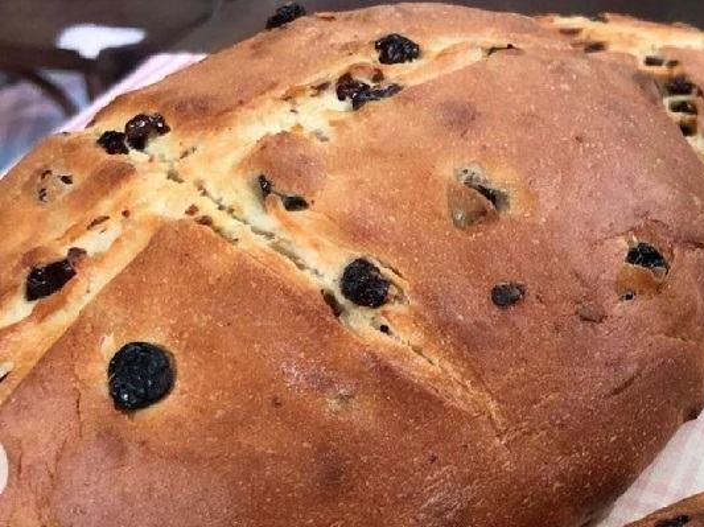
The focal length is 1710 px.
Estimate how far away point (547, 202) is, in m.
0.297
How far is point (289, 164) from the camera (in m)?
0.295
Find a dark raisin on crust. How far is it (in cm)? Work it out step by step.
Location: (139, 375)
Opposite edges: (116, 408), (159, 346)
Size in the image = √((159 - 116)² + (408 - 346)²) = 75 px
Real size ≈ 1.2 cm
Depth = focal length · real size / size in the image = 1710 · 1.2 / 75 = 27.4 cm
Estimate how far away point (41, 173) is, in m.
0.313
